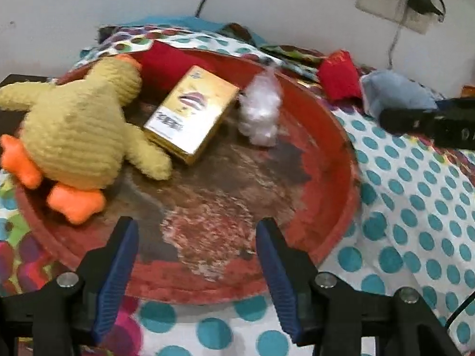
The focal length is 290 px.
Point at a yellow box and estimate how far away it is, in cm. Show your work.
Position in the image: (189, 115)
Endpoints: (167, 95), (216, 128)
Size in pixels = sqrt((216 - 167)^2 + (128 - 95)^2) = 59 px
Real size: about 5.6 cm
Depth = focal length * real size / size in pixels = 290 * 5.6 / 59 = 27.5 cm
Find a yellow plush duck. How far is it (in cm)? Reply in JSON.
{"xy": [75, 139], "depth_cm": 19.6}
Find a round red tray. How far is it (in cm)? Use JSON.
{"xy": [197, 221], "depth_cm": 23.4}
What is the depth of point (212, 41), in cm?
44.4
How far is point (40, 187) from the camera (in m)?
0.218
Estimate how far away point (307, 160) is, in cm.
29.8
